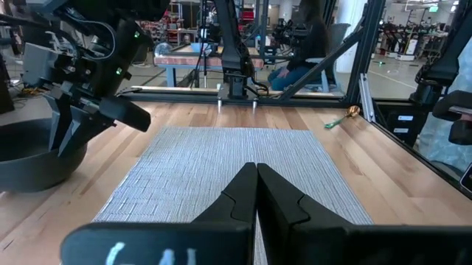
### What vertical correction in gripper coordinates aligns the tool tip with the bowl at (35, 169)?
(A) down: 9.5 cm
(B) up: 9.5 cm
A

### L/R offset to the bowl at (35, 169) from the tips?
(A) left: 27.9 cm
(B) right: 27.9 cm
A

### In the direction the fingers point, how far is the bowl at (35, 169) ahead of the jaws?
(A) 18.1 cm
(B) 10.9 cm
A

